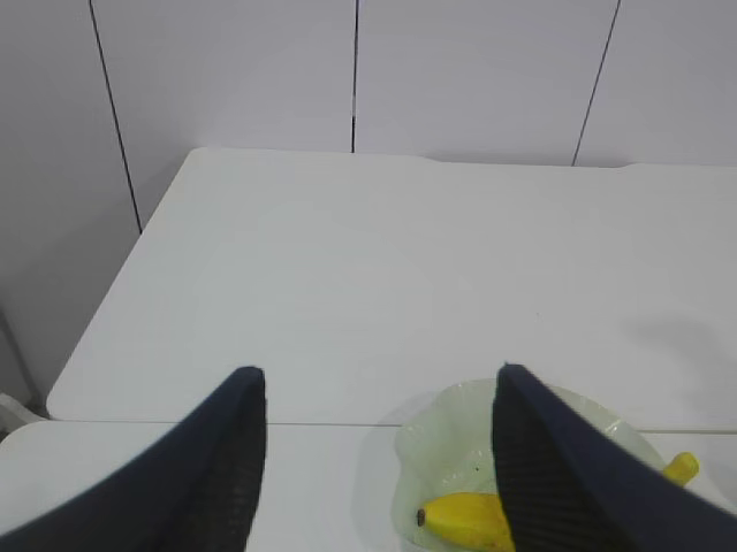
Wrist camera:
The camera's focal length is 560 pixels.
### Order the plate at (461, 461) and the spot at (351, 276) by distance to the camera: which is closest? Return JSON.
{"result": "plate at (461, 461)"}

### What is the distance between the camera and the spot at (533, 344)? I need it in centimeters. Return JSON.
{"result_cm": 61.1}

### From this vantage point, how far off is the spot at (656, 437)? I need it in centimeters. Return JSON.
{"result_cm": 52.2}

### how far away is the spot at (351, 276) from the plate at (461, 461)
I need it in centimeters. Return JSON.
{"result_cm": 27.8}

